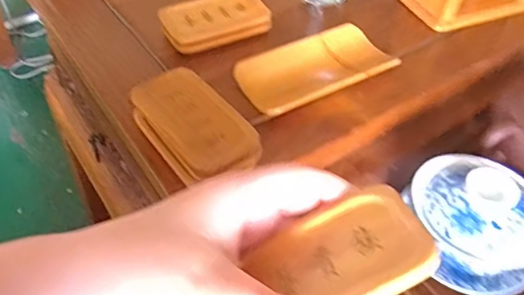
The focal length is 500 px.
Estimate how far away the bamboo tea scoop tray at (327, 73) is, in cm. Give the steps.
Edges: (251, 120), (400, 59)
Real size ≈ 15.2 cm
Apparent size = √((400 - 251)² + (120 - 59)²) = 161 px
Distance from the camera = focal length × real size / apparent size = 500 × 15.2 / 161 = 47.2 cm
